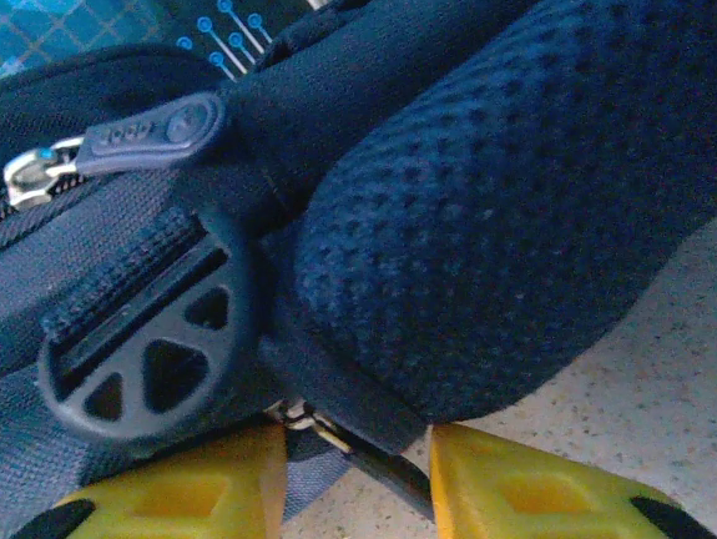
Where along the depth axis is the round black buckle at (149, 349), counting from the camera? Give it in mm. About 61mm
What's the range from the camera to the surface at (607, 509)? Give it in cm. About 6.1cm
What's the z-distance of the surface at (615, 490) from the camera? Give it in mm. About 65mm
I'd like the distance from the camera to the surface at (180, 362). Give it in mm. About 63mm
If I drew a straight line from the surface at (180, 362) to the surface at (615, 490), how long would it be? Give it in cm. About 6.0cm
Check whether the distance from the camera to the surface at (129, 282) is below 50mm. No
